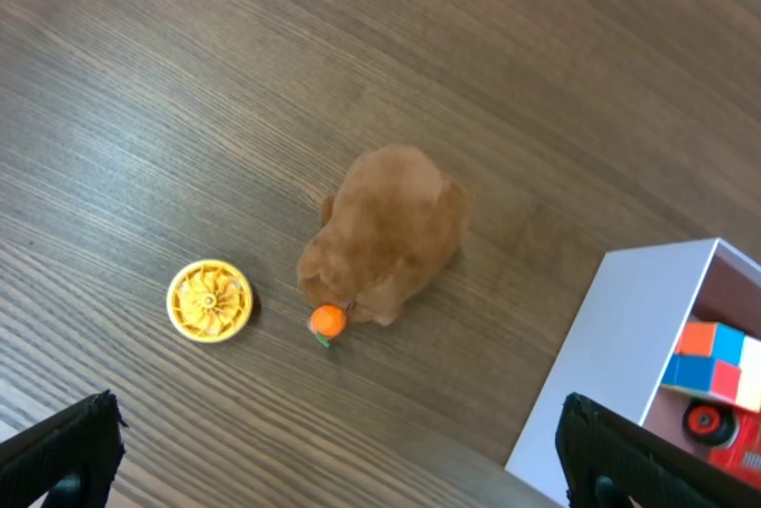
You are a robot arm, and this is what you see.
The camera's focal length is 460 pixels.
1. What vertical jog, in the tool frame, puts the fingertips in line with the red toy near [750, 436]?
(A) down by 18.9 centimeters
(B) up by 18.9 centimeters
(A)
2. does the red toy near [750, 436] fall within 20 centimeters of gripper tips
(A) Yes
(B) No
(B)
